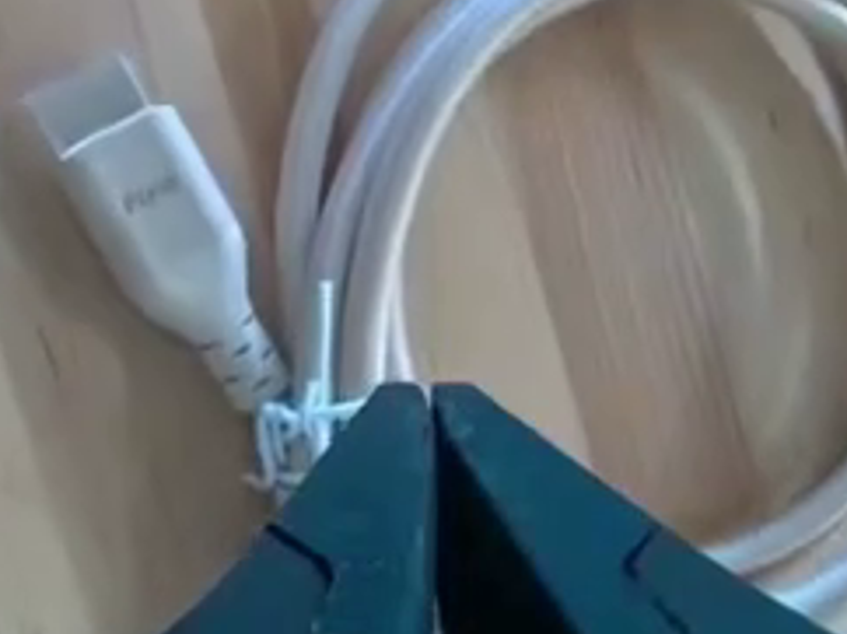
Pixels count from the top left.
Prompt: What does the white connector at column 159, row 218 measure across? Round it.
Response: ~2 cm.

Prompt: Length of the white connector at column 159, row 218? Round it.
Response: ~6 cm.

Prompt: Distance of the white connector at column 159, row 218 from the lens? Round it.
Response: ~17 cm.

